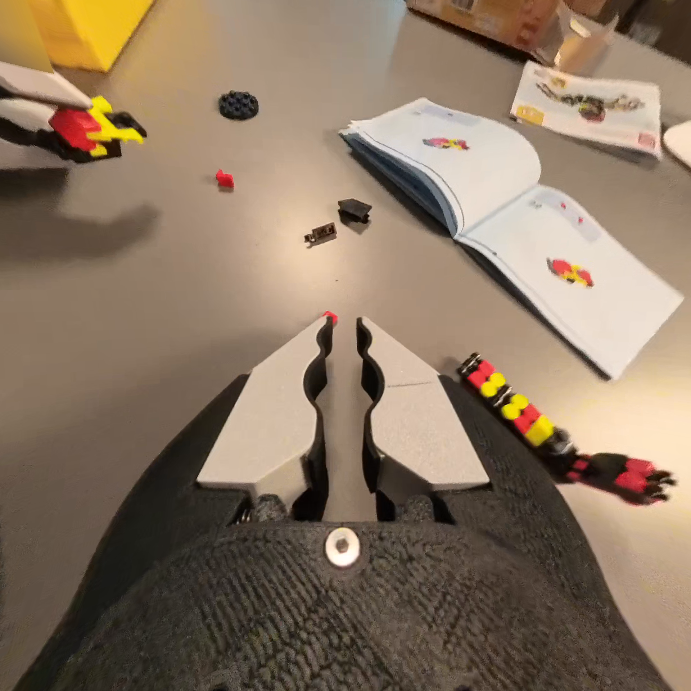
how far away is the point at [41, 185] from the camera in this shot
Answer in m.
0.19 m
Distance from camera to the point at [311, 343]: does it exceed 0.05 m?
yes
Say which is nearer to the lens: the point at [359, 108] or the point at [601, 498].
the point at [601, 498]
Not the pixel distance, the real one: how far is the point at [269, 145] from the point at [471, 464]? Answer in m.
0.26 m
